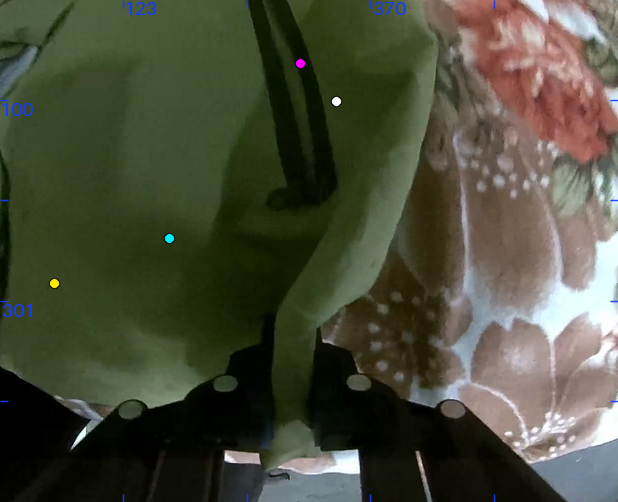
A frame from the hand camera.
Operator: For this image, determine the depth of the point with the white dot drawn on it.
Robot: about 135 mm
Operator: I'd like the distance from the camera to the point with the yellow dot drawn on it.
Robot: about 153 mm
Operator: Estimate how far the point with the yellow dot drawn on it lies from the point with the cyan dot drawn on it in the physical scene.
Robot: about 102 mm
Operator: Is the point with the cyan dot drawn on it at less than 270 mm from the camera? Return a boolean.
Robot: true
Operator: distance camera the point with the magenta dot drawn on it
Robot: about 134 mm
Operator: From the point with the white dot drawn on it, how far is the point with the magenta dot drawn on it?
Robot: about 28 mm
